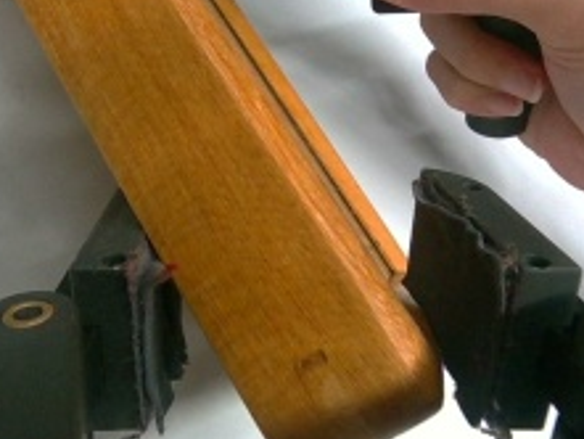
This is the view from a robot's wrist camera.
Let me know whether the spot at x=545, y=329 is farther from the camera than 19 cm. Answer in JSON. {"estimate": false}
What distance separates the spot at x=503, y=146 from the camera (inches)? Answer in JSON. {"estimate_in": 11.9}
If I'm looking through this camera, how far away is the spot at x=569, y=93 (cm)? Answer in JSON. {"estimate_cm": 17.9}
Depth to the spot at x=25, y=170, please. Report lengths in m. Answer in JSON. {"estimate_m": 0.146}
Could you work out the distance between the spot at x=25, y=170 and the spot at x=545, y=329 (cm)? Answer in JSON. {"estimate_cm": 12.7}
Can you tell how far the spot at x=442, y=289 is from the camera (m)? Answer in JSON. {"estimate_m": 0.093}
